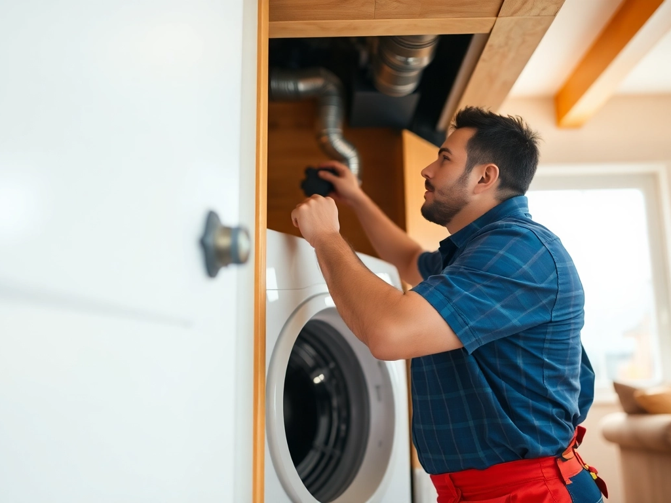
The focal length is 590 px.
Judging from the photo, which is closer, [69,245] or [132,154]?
[69,245]

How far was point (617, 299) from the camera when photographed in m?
4.14

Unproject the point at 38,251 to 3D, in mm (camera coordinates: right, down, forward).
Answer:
(-154, 0, 309)

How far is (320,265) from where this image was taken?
1.18 m

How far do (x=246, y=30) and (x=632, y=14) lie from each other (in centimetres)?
257

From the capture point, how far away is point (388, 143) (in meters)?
2.63

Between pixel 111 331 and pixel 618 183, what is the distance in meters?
4.48

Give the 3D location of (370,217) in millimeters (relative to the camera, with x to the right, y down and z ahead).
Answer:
(110, -108, 1868)

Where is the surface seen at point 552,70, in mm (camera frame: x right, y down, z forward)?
(1386, -1156, 3782)

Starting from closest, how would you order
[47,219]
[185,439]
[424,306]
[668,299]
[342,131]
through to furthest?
[47,219]
[185,439]
[424,306]
[342,131]
[668,299]

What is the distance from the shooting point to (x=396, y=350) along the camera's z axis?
102cm

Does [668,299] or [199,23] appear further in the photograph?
[668,299]

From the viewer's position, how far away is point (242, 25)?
94 centimetres

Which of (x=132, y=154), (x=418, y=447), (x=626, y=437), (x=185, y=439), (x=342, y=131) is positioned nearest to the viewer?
(x=132, y=154)

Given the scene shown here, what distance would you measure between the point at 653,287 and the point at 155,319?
4.38 m

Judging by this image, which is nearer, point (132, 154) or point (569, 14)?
point (132, 154)

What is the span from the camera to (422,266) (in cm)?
173

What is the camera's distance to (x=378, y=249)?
1.94m

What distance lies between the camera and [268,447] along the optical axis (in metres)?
1.08

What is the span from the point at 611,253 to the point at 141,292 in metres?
4.30

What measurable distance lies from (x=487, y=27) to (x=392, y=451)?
111cm

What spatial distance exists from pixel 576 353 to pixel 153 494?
1.02 meters

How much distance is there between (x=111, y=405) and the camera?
1.31 feet
